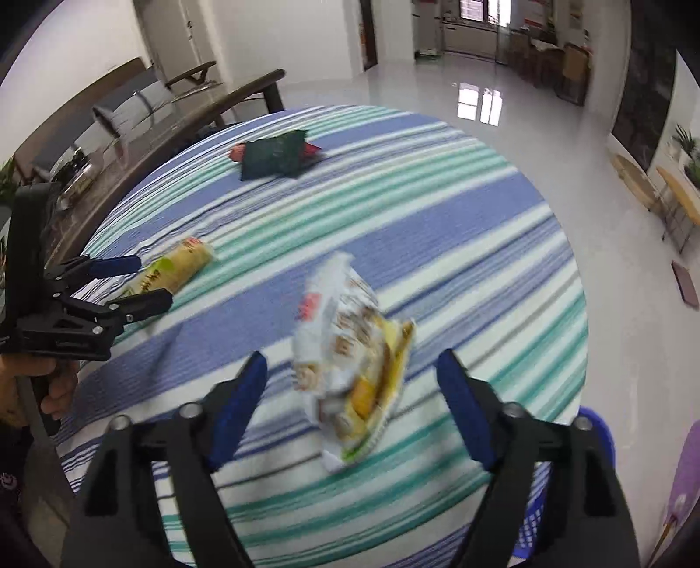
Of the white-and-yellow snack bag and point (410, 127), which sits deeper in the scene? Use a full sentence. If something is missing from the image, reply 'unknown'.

When the white-and-yellow snack bag and point (410, 127) are compared by camera distance, the farther is point (410, 127).

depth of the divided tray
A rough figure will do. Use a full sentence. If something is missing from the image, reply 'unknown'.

unknown

